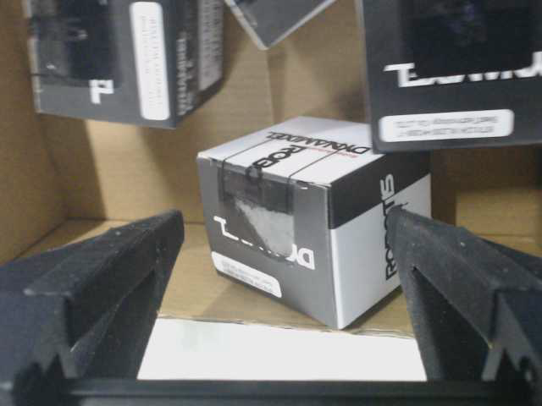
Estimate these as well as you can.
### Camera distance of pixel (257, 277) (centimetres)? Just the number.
19.1

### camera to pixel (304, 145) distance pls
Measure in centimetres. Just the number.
18.8

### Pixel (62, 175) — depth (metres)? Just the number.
0.254

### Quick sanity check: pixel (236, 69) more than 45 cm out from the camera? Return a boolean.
false

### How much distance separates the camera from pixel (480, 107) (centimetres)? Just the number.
14.9

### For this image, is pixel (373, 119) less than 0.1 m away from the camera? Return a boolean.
false

